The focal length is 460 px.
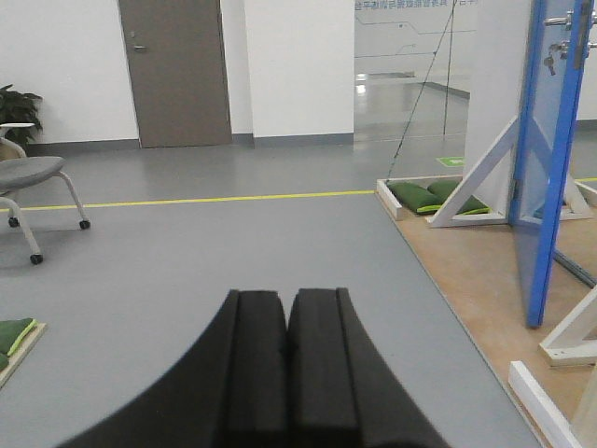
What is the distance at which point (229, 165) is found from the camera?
389.4cm

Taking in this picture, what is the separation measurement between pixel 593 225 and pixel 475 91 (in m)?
0.95

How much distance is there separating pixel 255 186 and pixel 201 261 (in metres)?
1.18

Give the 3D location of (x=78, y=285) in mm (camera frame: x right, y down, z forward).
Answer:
(-924, 366, 2077)

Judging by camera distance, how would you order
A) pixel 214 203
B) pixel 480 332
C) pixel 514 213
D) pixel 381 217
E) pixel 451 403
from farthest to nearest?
pixel 214 203
pixel 381 217
pixel 514 213
pixel 480 332
pixel 451 403

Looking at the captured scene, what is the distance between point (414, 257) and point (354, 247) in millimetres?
297

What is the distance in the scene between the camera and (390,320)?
170.8 centimetres

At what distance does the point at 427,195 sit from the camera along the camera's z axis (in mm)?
2638

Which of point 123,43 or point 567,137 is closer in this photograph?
point 567,137

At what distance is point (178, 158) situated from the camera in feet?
13.77

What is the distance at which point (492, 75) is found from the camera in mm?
2477

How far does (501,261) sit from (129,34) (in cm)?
376.0

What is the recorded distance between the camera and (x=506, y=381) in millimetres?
1370

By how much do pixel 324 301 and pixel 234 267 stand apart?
2.08 meters

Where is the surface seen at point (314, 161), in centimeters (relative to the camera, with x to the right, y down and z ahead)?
(24.4, -35.6, 389.1)

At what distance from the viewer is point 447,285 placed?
74.60 inches

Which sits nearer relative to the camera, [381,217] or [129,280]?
[129,280]

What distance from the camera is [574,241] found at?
7.236 ft

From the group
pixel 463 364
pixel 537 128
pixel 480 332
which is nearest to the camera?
pixel 463 364

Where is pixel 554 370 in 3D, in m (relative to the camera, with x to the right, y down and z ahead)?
(0.806, 0.501, 1.392)

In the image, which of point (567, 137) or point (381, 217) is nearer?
point (567, 137)

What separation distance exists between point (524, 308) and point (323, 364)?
73.43 inches

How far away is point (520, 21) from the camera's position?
7.099ft
